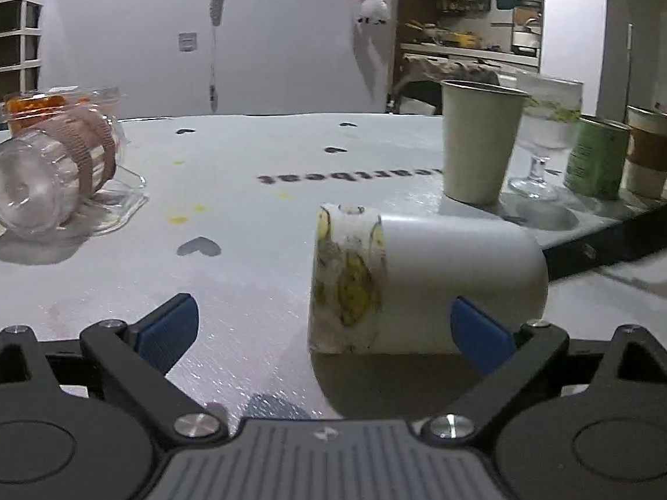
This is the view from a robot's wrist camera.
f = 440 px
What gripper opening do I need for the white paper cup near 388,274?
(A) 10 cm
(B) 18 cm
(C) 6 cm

C

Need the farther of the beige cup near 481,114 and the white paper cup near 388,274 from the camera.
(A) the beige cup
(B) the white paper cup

A

